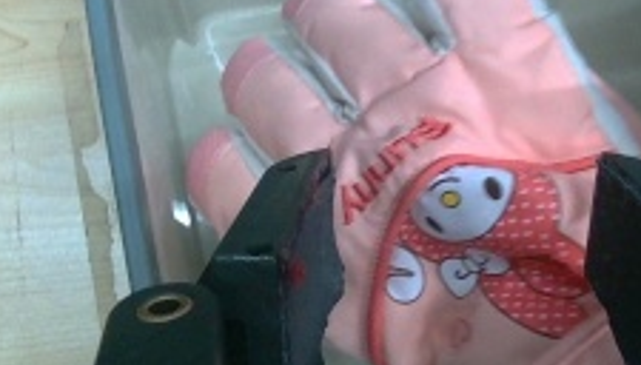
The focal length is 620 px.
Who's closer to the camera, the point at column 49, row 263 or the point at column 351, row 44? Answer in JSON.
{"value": "point at column 351, row 44"}

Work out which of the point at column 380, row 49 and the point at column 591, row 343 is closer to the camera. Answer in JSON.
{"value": "point at column 591, row 343"}

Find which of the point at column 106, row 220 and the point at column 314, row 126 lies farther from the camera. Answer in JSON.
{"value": "point at column 106, row 220"}

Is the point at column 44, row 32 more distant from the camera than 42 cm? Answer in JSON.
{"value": false}

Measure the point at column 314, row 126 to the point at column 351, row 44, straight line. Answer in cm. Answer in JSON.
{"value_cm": 2.4}

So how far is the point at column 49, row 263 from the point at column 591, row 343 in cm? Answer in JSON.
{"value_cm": 18.3}

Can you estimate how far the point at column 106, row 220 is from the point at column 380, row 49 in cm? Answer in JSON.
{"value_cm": 12.9}

